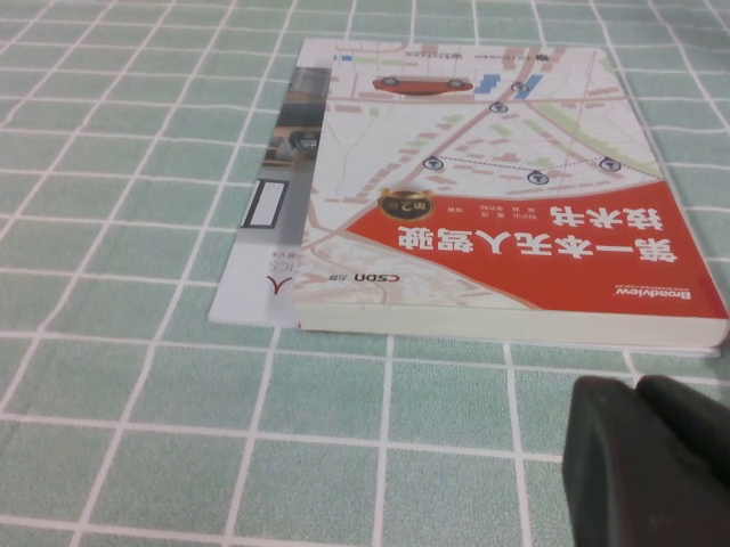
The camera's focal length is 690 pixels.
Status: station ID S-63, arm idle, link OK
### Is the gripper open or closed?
I can't tell for sure, because only a dark part at the lower right edge is in view.

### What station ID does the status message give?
The station ID is S-63.

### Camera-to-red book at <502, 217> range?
Roughly 335mm.

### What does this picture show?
A red and white book with Chinese text lies upside down to the camera on top of a thin printed sheet or booklet, on a green surface with a white grid, with a dark object at the lower right edge.

